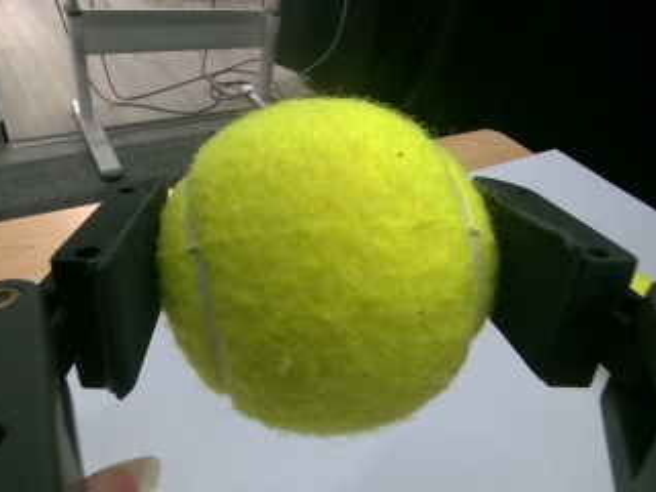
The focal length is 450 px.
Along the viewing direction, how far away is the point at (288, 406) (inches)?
Approximately 3.2 in.
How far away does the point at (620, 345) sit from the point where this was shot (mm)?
About 81 mm.
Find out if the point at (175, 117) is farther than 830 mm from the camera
Yes
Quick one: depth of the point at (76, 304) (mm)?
I'd say 74 mm.
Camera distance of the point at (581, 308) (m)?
Estimated at 0.083 m.
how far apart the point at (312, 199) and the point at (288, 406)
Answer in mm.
39 mm
